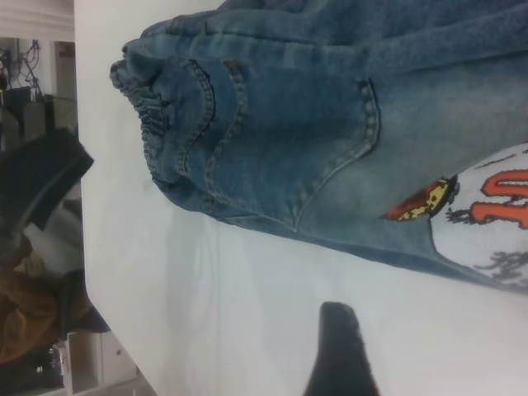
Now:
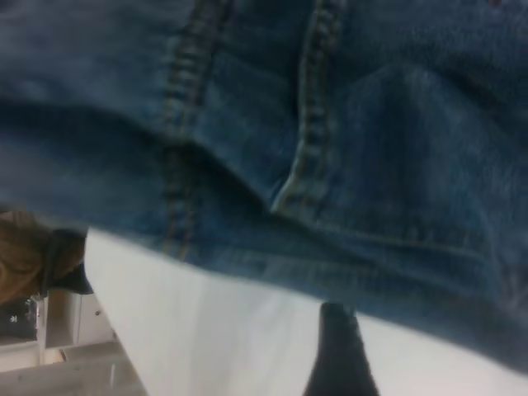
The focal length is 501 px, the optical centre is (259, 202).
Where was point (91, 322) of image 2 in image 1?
[113, 362]
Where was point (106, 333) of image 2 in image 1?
[130, 371]
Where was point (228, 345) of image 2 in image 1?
[193, 317]
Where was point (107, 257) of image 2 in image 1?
[103, 277]
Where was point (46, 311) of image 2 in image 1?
[69, 356]
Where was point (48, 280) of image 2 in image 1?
[65, 323]
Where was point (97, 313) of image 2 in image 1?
[118, 352]
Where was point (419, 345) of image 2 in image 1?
[292, 274]
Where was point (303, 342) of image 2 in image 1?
[235, 297]
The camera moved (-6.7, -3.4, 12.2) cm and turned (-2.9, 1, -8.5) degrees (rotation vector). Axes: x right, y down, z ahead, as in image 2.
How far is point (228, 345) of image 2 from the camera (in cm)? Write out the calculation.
Match in image 1: (193, 317)
Lens distortion: small
With the camera's turn undone = (193, 317) rotated by (2.9, -1, 8.5) degrees = (170, 279)
Shift in y = 279 − 345 = -66 px
Pixels from centre = 279 − 202 = 77 px
Depth = (focal length × move down − pixels from centre × move ahead) / shift = (501 × (-3.4) − 77 × 12.2) / (-66) = (-1703.4 − 939.4) / (-66) = -2642.8 / (-66) = 40.0 cm
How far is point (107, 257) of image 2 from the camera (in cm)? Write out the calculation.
Match in image 1: (103, 277)
Lens distortion: small
With the camera's turn undone = (103, 277) rotated by (2.9, -1, 8.5) degrees = (87, 227)
Shift in y = 227 − 257 = -30 px
Pixels from centre = 227 − 202 = 25 px
Depth = (focal length × move down − pixels from centre × move ahead) / shift = (501 × (-3.4) − 25 × 12.2) / (-30) = (-1703.4 − 305) / (-30) = -2008.4 / (-30) = 66.9 cm
